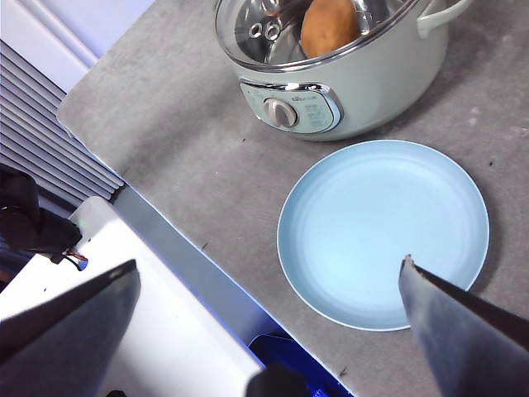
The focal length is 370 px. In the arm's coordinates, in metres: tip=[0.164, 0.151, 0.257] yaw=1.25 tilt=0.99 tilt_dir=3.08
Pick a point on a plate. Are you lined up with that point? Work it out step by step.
Plate: at (383, 231)
Where the gripper would land if lowered straight down: (367, 370)
Gap right in the image ~ 0.033 m
Gap up in the image ~ 0.125 m
Image right, in the arm's axes = (cos(yaw), sin(yaw)) = (cos(1.25), sin(1.25)) = (0.315, 0.949)
Image up, in the arm's axes = (-sin(yaw), cos(yaw)) = (-0.949, 0.315)
Move = gap right * image right + gap up * image up = 0.033 * (0.315, 0.949) + 0.125 * (-0.949, 0.315) = (-0.108, 0.071) m
New position = tip + move = (0.164, 0.151) + (-0.108, 0.071) = (0.056, 0.222) m
Distance to move = sqrt((-0.108)**2 + 0.071**2) = 0.129 m
Lined up (within 0.02 m)? 0.129 >= 0.02, so no
